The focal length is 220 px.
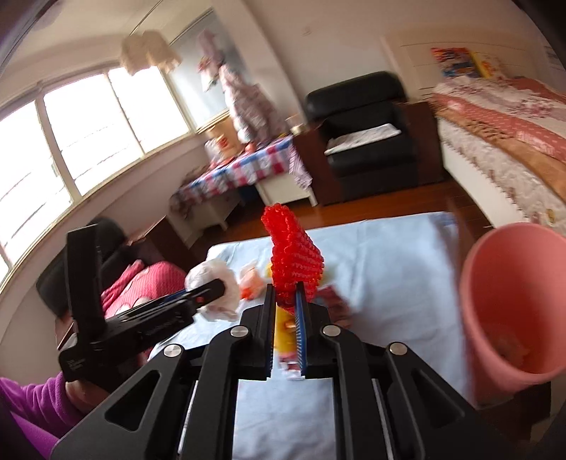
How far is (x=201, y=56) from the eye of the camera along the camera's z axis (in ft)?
5.36

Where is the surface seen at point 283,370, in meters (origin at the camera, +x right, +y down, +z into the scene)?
(-0.001, 0.173, 0.236)

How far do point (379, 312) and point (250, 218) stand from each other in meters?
1.77

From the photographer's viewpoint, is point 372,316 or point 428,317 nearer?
point 428,317

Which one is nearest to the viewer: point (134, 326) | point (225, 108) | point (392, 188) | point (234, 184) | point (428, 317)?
point (134, 326)

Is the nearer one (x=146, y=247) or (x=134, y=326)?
(x=134, y=326)

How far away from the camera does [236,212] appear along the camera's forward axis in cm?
223.4

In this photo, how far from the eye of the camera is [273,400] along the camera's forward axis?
0.20 metres

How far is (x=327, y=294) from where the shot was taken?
24.8 cm

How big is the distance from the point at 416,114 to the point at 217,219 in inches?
71.50

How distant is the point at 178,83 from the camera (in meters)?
1.89

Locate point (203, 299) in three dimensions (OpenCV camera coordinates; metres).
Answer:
(-0.077, 0.063, 0.192)

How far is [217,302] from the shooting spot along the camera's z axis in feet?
0.69

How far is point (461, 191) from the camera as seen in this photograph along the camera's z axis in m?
0.98

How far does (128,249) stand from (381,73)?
7.449 feet

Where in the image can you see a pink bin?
(513, 301)

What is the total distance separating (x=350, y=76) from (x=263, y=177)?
3.925ft

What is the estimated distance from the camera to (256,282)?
0.36m
